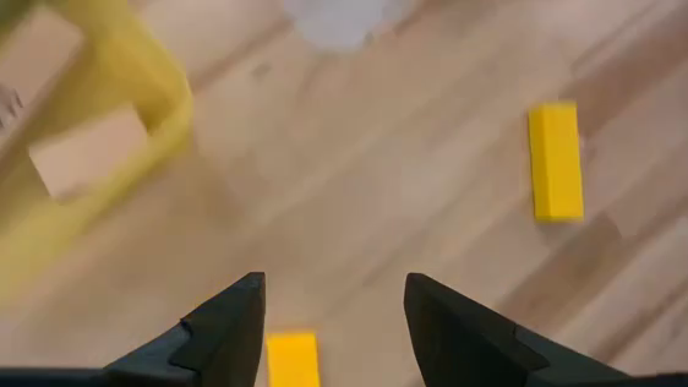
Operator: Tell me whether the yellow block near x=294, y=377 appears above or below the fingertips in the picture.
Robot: Below.
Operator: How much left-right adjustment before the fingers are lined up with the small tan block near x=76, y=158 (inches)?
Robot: Left 5in.
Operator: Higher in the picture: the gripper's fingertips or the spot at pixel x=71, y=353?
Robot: The gripper's fingertips.
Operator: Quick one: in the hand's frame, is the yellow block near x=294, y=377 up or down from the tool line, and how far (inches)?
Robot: Down 4in.
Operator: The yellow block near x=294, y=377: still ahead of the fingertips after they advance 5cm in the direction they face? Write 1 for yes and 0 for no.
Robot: 1
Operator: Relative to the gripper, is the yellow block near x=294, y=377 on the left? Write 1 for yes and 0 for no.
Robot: 1
